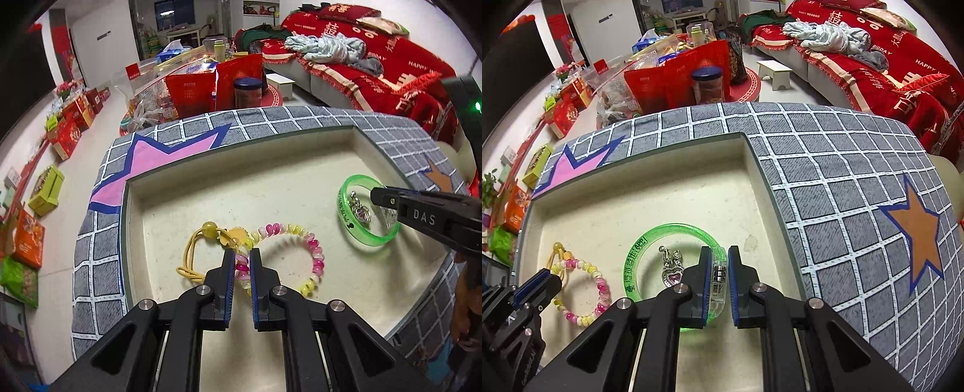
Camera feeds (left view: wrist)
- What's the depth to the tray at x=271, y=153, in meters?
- 0.194 meters
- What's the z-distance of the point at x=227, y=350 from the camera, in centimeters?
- 10.7 centimeters
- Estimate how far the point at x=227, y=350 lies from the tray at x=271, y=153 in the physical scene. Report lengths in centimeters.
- 18.9 centimeters
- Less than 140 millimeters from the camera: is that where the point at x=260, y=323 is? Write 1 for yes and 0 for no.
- 1
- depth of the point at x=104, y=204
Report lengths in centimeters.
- 18.2 centimeters
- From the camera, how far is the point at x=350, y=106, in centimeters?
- 90.4 centimeters
